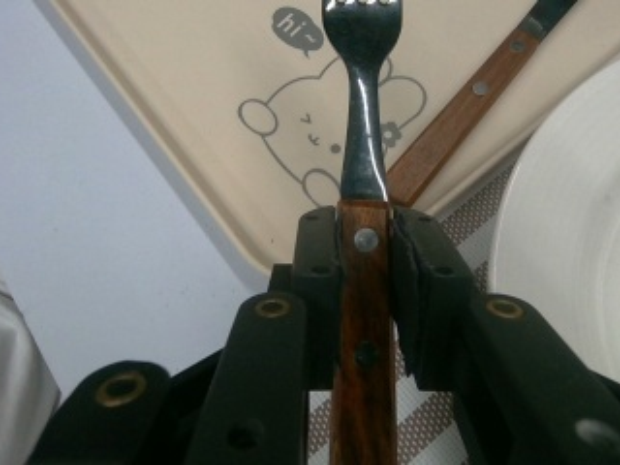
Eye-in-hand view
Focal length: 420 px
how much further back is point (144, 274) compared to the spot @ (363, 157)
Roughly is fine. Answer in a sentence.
Point (144, 274) sits deeper in the scene than the spot @ (363, 157), by 8 cm.
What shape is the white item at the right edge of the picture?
It is round, with a curved rim.
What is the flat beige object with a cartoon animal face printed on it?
A tray
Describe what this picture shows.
A black gripper holds a wooden-handled fork above a beige tray with a cartoon animal drawing, with another wooden-handled utensil and a white plate nearby.
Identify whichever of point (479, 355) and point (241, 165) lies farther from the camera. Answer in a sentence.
Between point (241, 165) and point (479, 355), the one that lies farther from the camera is point (241, 165).
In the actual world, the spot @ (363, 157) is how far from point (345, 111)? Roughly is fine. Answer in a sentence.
A straight line from the spot @ (363, 157) to point (345, 111) would be 10 cm long.
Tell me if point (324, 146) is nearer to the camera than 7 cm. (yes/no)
No
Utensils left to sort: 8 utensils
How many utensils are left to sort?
There are 8 utensils left to sort.
